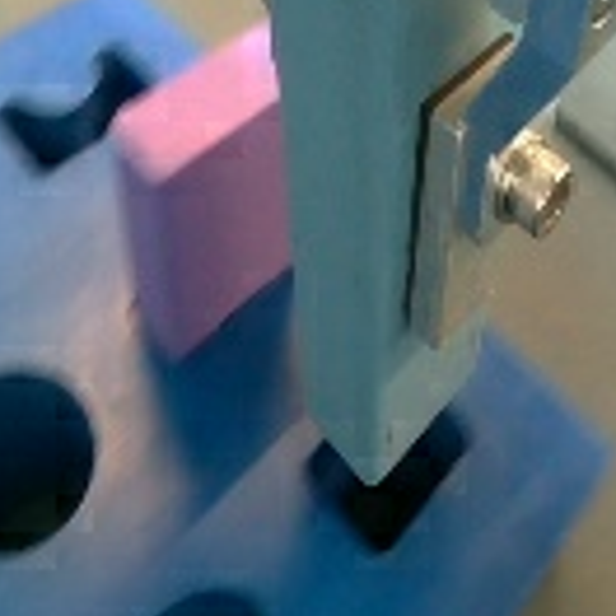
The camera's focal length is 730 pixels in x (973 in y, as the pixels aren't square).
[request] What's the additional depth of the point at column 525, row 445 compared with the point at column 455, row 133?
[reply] 9.1 centimeters
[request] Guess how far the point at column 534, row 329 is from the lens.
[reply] 29.0 centimeters
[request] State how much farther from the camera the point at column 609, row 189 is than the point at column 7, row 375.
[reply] 13.8 centimeters
